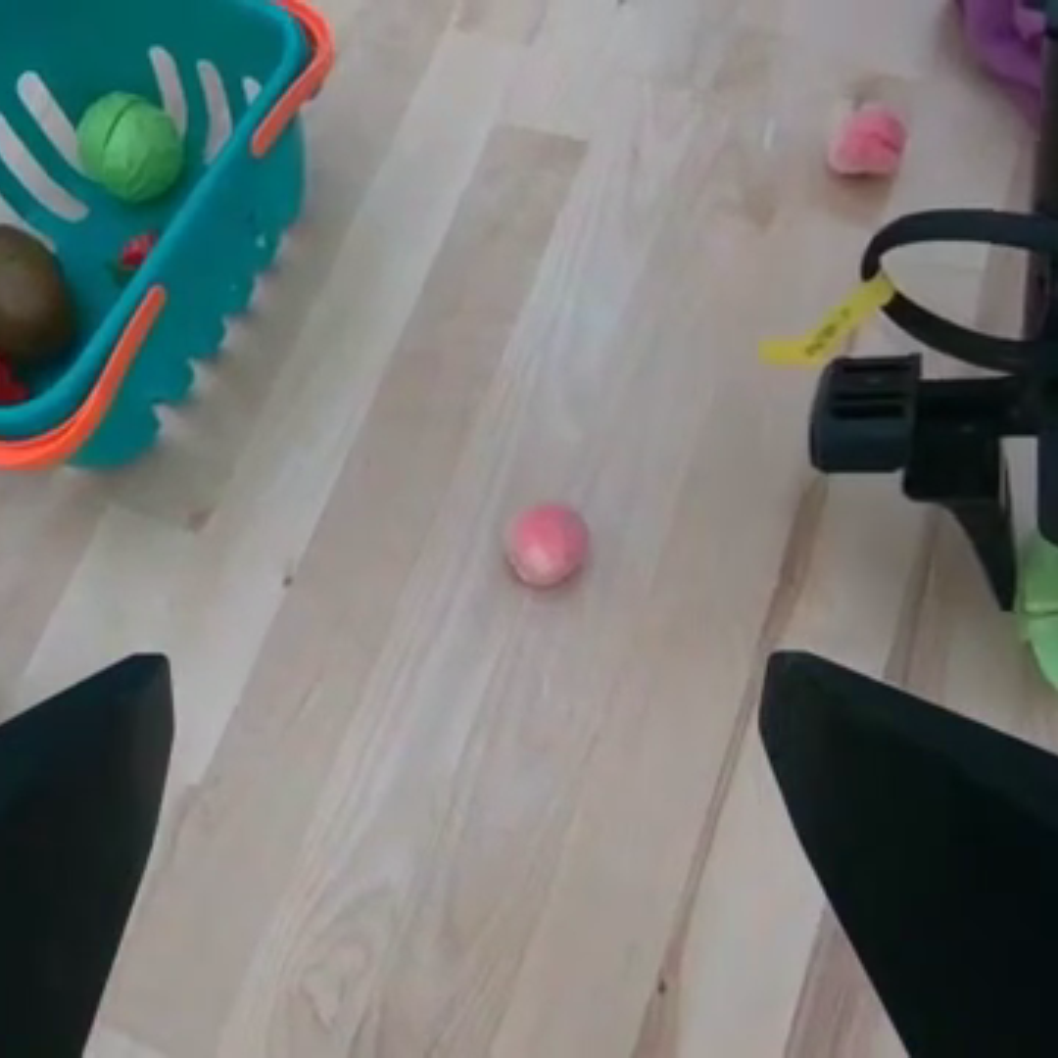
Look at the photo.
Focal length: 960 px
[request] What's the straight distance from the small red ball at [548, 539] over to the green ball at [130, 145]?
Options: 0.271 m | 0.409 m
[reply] 0.271 m
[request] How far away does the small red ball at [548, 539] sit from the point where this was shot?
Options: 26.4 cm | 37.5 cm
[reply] 37.5 cm
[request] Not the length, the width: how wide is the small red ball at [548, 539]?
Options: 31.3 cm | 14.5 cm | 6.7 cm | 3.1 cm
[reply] 3.1 cm
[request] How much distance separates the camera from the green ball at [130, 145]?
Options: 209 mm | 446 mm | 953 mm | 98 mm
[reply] 446 mm
